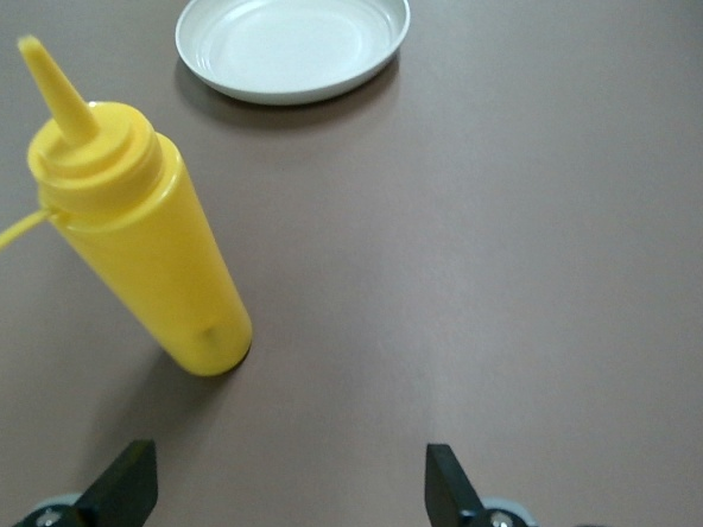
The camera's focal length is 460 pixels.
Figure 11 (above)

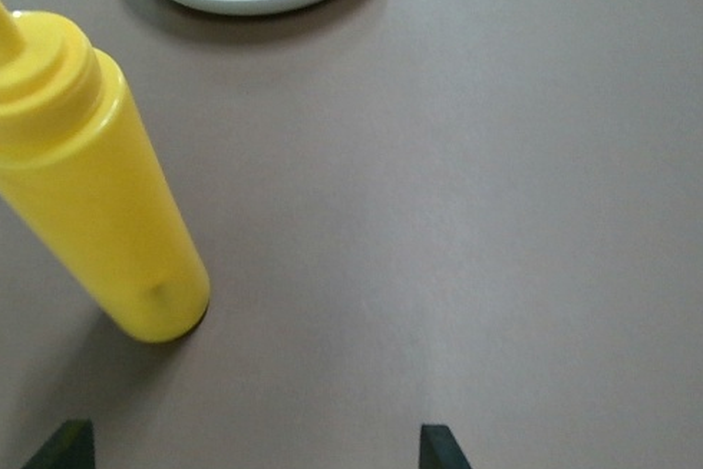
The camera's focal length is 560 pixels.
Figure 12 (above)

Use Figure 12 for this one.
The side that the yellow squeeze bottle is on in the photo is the left.
